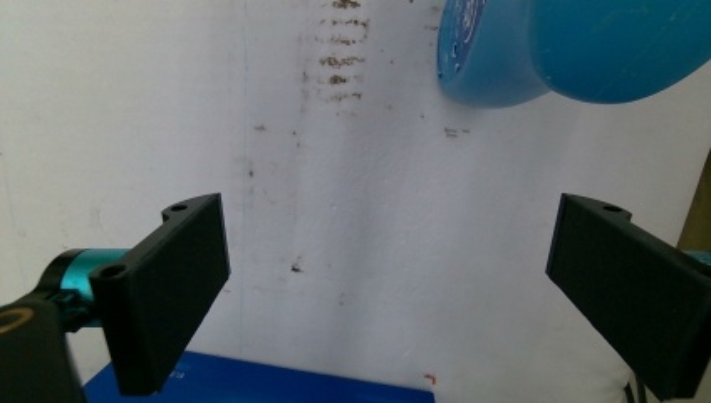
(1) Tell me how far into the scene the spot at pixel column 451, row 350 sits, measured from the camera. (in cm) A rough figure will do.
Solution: 28 cm.
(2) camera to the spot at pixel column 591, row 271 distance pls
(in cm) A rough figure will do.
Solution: 9 cm.
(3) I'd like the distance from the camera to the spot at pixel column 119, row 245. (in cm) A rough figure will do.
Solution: 27 cm.
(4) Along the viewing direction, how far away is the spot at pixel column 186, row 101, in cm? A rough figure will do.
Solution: 24 cm.
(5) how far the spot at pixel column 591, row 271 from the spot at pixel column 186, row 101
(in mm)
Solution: 245 mm.
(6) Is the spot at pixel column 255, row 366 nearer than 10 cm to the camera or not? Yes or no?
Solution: No.
